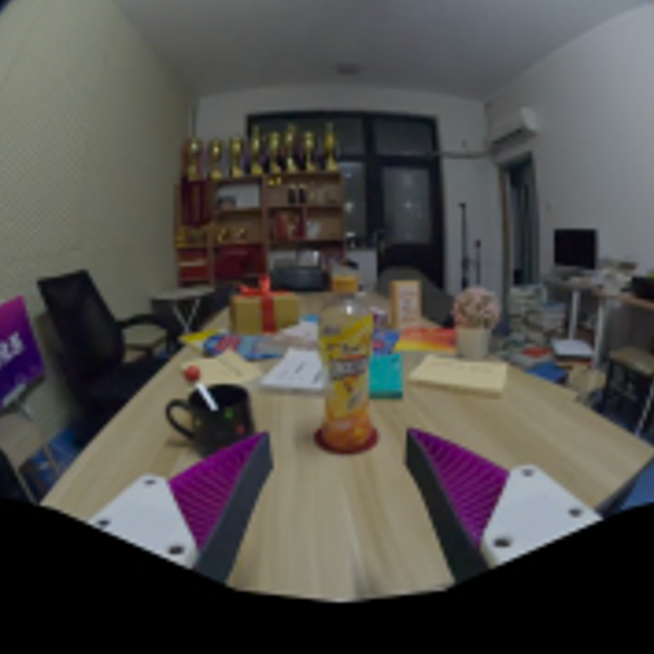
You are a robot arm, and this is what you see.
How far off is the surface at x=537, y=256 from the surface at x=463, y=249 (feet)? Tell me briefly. Roughly 3.2 feet.
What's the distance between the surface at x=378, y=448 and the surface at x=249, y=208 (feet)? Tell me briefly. About 10.4 feet apart.
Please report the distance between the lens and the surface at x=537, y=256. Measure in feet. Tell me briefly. Roughly 9.9 feet from the viewpoint.
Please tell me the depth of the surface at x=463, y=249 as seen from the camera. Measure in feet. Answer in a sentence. It's roughly 12.1 feet from the lens.
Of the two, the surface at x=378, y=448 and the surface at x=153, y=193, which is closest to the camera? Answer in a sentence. The closer one is the surface at x=378, y=448.
